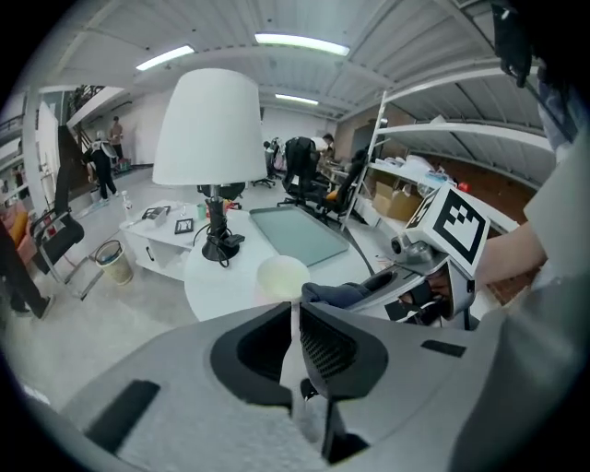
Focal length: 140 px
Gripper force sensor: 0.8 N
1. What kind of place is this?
It is a large indoor workspace with tables, chairs, shelves and a few people in the background.
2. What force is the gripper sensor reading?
0.8 N
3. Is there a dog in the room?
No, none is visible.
4. I need to know which is nearer the camera, the point at (x=365, y=138) or the table at (x=220, y=282). Answer in a sentence.
The nearer to the camera, of the point at (x=365, y=138) and the table at (x=220, y=282), is the table at (x=220, y=282).
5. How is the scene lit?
It is brightly lit by long white light fixtures on the ceiling.
